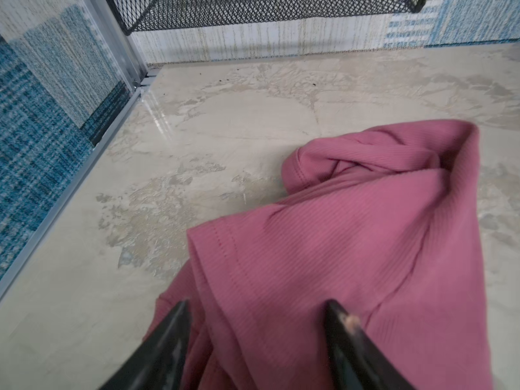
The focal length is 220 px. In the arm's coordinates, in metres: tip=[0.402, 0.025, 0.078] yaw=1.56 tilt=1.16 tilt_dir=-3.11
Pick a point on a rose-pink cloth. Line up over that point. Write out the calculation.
Rose-pink cloth: pixel (369, 239)
Where the gripper would land: (264, 338)
Offset right in the picture ~ 0.056 m
Offset up in the picture ~ 0.028 m
Picture right, in the arm's axes = (cos(yaw), sin(yaw)) = (cos(1.56), sin(1.56)) = (0.011, 1.000)
Picture up, in the arm's axes = (-sin(yaw), cos(yaw)) = (-1.000, 0.011)
Move = offset right * picture right + offset up * picture up = 0.056 * (0.011, 1.000) + 0.028 * (-1.000, 0.011) = (-0.027, 0.056) m
Target = tip + move = (0.402, 0.025) + (-0.027, 0.056) = (0.375, 0.081) m
Length of the move = sqrt((-0.027)**2 + 0.056**2) = 0.062 m
Already lined up (within 0.02 m)? 0.062 >= 0.02, so no
